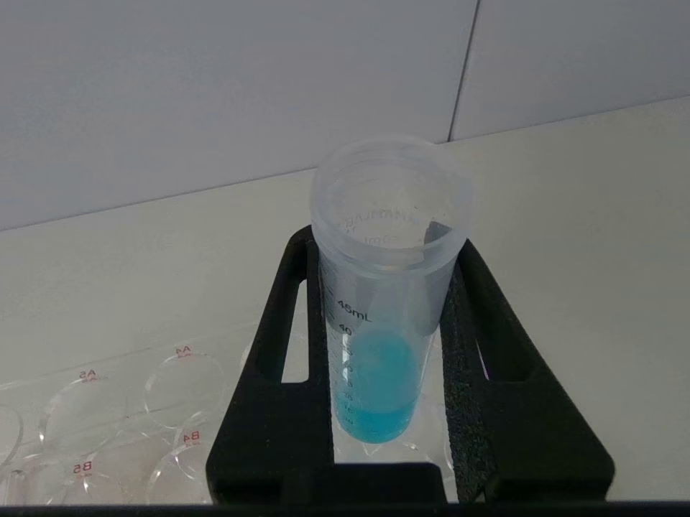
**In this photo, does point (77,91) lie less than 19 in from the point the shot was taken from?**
yes

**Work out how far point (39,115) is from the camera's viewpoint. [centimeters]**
Approximately 27.3 cm.

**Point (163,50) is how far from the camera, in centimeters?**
It's about 26.6 cm away.

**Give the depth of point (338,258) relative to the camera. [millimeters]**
Depth: 100 mm.

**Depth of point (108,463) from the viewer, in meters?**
Looks like 0.231 m.

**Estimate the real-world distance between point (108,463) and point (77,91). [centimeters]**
Close to 20.9 cm.

